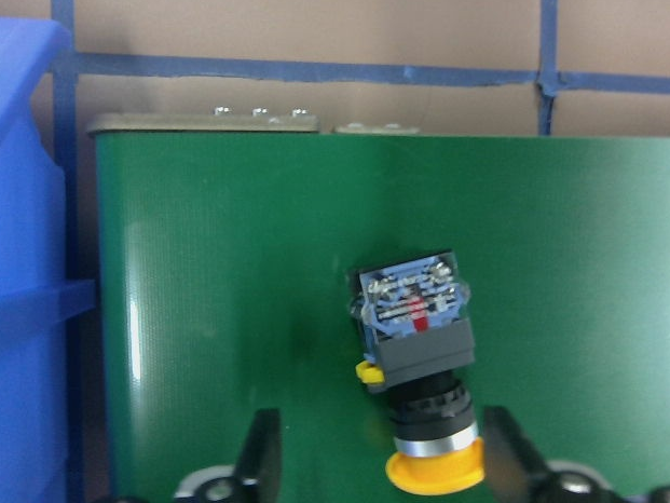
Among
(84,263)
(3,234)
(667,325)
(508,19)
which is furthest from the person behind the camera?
(508,19)

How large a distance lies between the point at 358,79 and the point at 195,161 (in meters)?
0.119

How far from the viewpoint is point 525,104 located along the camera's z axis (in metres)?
0.282

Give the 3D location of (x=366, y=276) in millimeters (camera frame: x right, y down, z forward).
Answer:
(12, 10, 189)

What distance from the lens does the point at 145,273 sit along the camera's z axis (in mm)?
184

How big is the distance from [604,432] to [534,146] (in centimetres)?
13.3

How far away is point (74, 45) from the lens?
0.797ft

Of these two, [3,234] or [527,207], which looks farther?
[527,207]

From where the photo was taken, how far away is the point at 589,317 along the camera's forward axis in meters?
0.219

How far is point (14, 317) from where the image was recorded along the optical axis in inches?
6.50

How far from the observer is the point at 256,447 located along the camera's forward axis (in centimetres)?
13.1

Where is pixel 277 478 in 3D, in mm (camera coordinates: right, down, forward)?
(-16, 65, 144)

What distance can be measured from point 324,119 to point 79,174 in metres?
0.124

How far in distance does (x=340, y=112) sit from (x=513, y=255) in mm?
118

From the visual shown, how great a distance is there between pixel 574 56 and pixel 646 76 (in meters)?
0.049

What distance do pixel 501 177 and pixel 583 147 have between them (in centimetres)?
4.1

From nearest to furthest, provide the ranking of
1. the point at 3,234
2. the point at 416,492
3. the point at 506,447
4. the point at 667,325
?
the point at 506,447 < the point at 3,234 < the point at 416,492 < the point at 667,325

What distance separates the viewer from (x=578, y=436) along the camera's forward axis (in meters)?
0.222

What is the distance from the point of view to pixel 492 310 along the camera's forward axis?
0.210 meters

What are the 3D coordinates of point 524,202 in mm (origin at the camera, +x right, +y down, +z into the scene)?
(80, -21, 209)

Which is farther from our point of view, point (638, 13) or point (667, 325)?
point (638, 13)

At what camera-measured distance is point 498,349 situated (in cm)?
21.2
